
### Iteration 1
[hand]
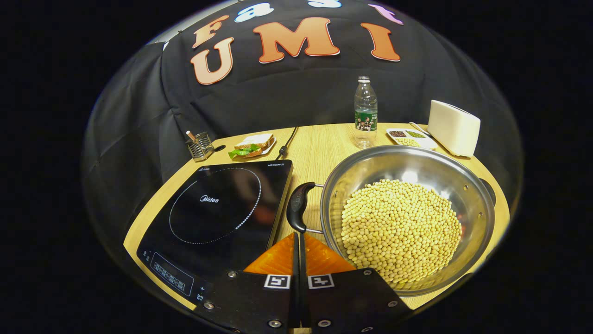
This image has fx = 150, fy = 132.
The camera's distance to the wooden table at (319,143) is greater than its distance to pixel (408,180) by 234mm.
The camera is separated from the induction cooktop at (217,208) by 204mm.
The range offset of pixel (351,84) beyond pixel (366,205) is 328mm.

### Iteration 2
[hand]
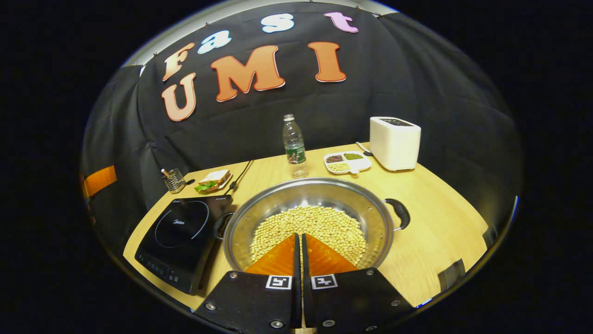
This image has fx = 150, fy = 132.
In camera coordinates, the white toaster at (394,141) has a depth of 379mm.
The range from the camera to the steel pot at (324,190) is 334mm.
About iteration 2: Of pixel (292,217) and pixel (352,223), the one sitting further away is pixel (292,217).
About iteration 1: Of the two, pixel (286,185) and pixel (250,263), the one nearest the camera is pixel (250,263).

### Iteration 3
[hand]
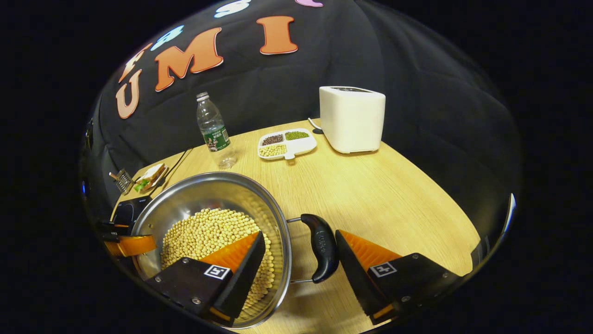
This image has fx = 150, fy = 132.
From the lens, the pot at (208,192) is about 226mm away.
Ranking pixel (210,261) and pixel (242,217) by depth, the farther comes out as pixel (242,217).
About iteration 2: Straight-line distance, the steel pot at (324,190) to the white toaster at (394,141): 282mm.

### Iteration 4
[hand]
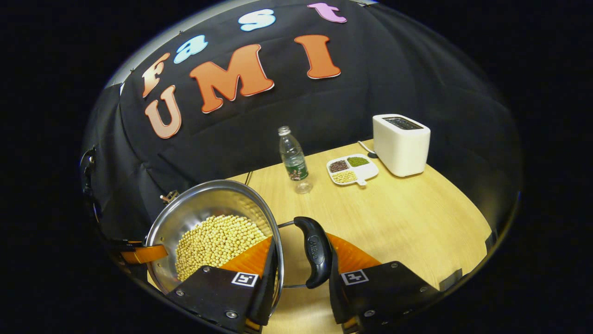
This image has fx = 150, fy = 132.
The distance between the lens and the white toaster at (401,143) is 331mm.

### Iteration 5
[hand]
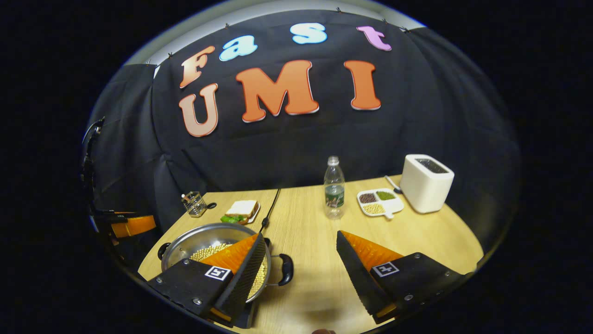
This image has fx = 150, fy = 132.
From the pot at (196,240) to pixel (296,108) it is 708mm.
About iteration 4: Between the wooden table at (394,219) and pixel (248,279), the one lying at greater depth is the wooden table at (394,219).

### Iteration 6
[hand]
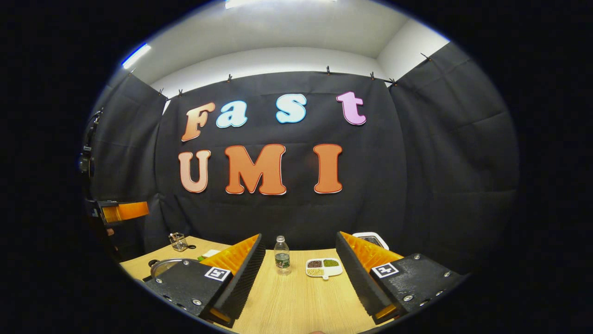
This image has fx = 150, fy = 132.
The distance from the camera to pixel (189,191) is 832mm.
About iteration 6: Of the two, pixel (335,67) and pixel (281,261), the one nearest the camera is pixel (281,261).
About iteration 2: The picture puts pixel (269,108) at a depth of 685mm.
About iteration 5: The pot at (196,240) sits 315mm from the camera.
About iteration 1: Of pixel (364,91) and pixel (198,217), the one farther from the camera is pixel (364,91).
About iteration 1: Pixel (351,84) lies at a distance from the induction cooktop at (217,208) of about 725mm.
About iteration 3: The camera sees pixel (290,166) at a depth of 348mm.
